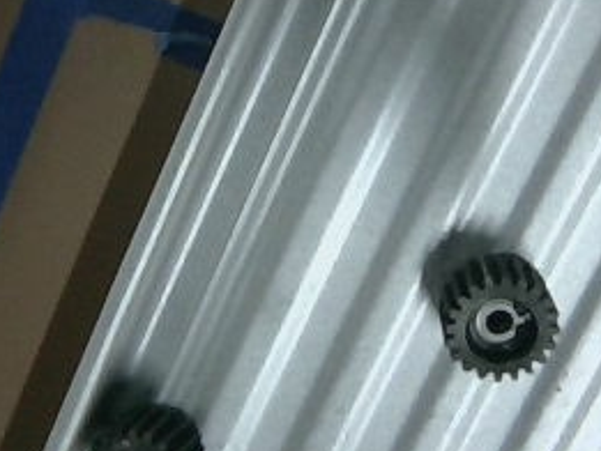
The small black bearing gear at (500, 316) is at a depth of 20 cm.
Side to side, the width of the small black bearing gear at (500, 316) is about 2 cm.
